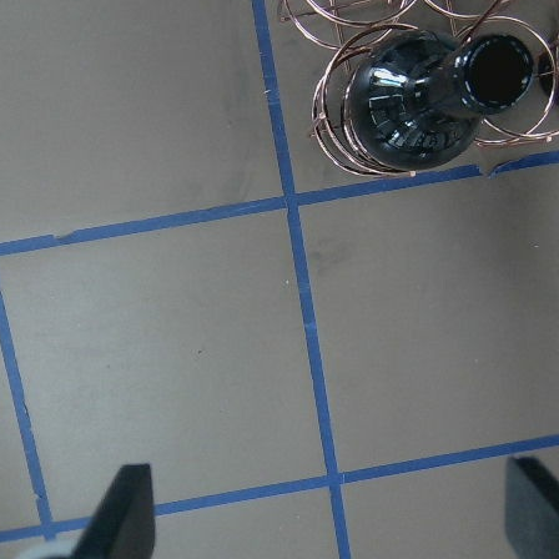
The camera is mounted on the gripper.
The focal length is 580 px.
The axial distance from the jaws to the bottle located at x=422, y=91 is 0.116 m.
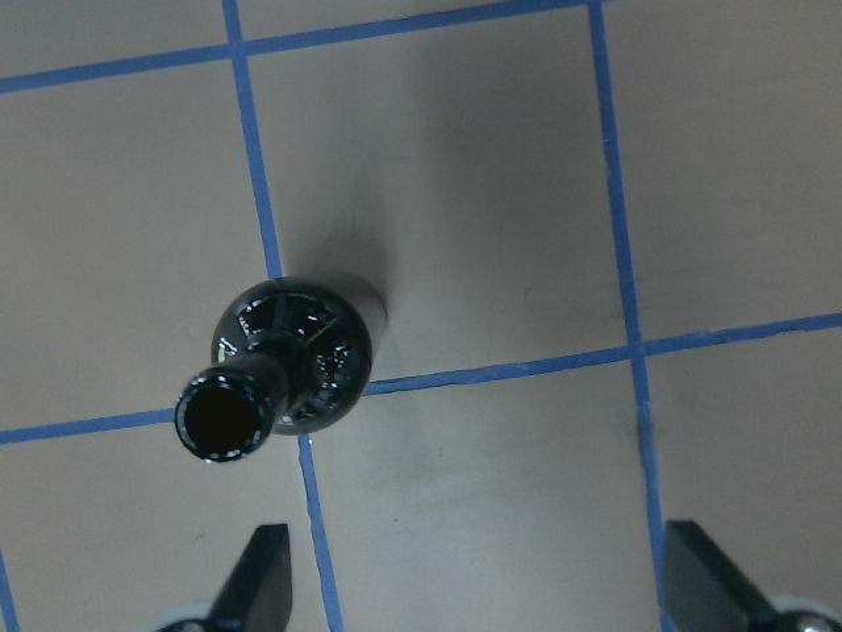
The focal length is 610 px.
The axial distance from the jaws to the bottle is 0.089 m.
